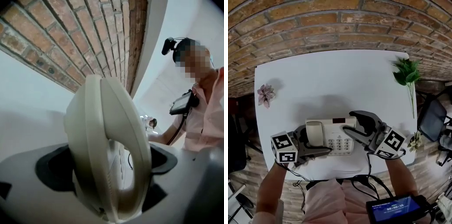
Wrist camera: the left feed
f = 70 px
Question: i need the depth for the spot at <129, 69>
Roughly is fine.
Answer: 64cm

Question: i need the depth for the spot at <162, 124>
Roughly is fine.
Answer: 320cm

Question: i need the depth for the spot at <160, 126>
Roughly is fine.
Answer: 337cm

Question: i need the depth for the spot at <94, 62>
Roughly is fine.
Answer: 32cm

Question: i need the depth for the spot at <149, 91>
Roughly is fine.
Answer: 276cm

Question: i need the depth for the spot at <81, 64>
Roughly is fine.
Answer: 28cm

